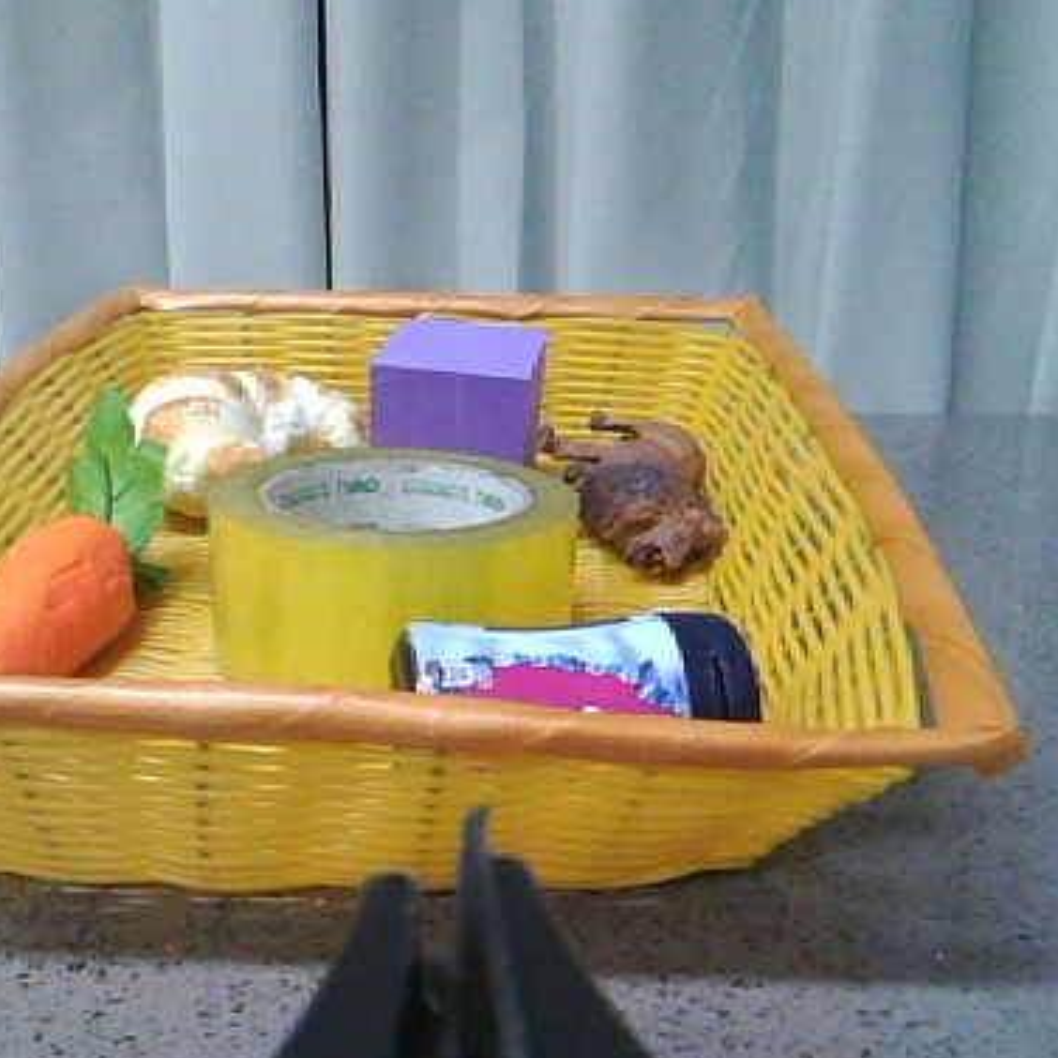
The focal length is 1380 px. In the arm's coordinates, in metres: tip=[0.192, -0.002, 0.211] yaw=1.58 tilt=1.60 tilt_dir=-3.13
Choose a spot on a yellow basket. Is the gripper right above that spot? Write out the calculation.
Yellow basket: at (237, 766)
Where the gripper would land: below the image
Error right in the image ≈ -0.042 m
Error up in the image ≈ 0.139 m
Image right, in the arm's axes = (cos(yaw), sin(yaw)) = (cos(1.58), sin(1.58)) = (-0.009, 1.000)
Image up, in the arm's axes = (-sin(yaw), cos(yaw)) = (-1.000, -0.009)
Move = error right · image right + error up · image up = -0.042 · (-0.009, 1.000) + 0.139 · (-1.000, -0.009) = (-0.139, -0.043) m
New position = tip + move = (0.192, -0.002) + (-0.139, -0.043) = (0.053, -0.045) m
Length of the move = √((-0.139)² + (-0.043)²) = 0.145 m
Lined up (within 0.02 m)? 0.145 ≥ 0.02, so no
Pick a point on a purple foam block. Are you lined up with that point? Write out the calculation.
Purple foam block: at (462, 384)
Where the gripper would land: below the image
Error right in the image ≈ 0.007 m
Error up in the image ≈ 0.402 m
Image right, in the arm's axes = (cos(yaw), sin(yaw)) = (cos(1.58), sin(1.58)) = (-0.009, 1.000)
Image up, in the arm's axes = (-sin(yaw), cos(yaw)) = (-1.000, -0.009)
Move = error right · image right + error up · image up = 0.007 · (-0.009, 1.000) + 0.402 · (-1.000, -0.009) = (-0.402, 0.003) m
New position = tip + move = (0.192, -0.002) + (-0.402, 0.003) = (-0.210, 0.001) m
Length of the move = √((-0.402)² + 0.003²) = 0.402 m
Lined up (within 0.02 m)? 0.402 ≥ 0.02, so no
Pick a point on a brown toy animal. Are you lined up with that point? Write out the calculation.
Brown toy animal: at (645, 488)
Where the gripper would land: below the image
Error right in the image ≈ 0.068 m
Error up in the image ≈ 0.366 m
Image right, in the arm's axes = (cos(yaw), sin(yaw)) = (cos(1.58), sin(1.58)) = (-0.009, 1.000)
Image up, in the arm's axes = (-sin(yaw), cos(yaw)) = (-1.000, -0.009)
Move = error right · image right + error up · image up = 0.068 · (-0.009, 1.000) + 0.366 · (-1.000, -0.009) = (-0.367, 0.065) m
New position = tip + move = (0.192, -0.002) + (-0.367, 0.065) = (-0.175, 0.063) m
Length of the move = √((-0.367)² + 0.065²) = 0.373 m
Lined up (within 0.02 m)? 0.373 ≥ 0.02, so no
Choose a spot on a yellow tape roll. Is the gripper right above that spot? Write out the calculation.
Yellow tape roll: at (389, 558)
Where the gripper would land: below the image
Error right in the image ≈ -0.016 m
Error up in the image ≈ 0.245 m
Image right, in the arm's axes = (cos(yaw), sin(yaw)) = (cos(1.58), sin(1.58)) = (-0.009, 1.000)
Image up, in the arm's axes = (-sin(yaw), cos(yaw)) = (-1.000, -0.009)
Move = error right · image right + error up · image up = -0.016 · (-0.009, 1.000) + 0.245 · (-1.000, -0.009) = (-0.245, -0.018) m
New position = tip + move = (0.192, -0.002) + (-0.245, -0.018) = (-0.053, -0.020) m
Length of the move = √((-0.245)² + (-0.018)²) = 0.246 m
Lined up (within 0.02 m)? 0.246 ≥ 0.02, so no
